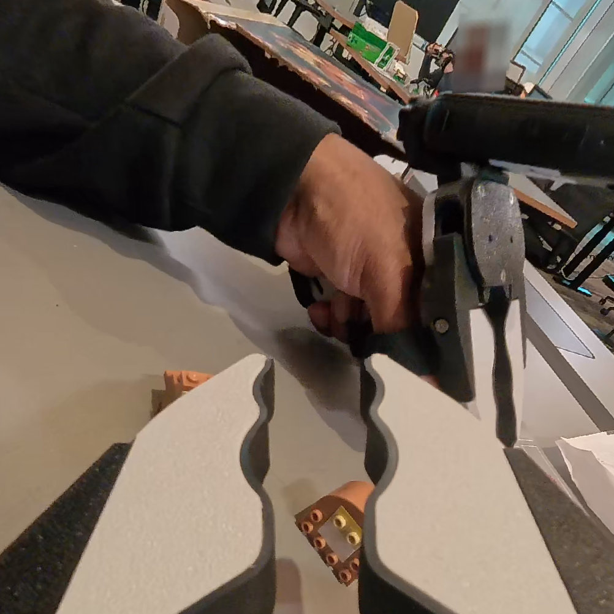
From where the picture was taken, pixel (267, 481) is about 203 millimetres away.
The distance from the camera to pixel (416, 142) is 247 millimetres.
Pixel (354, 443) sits 249 millimetres from the camera.
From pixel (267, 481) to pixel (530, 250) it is 3110 millimetres.
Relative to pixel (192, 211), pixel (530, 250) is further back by 2711 millimetres.
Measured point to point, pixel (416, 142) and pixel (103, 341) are 170 millimetres apart.
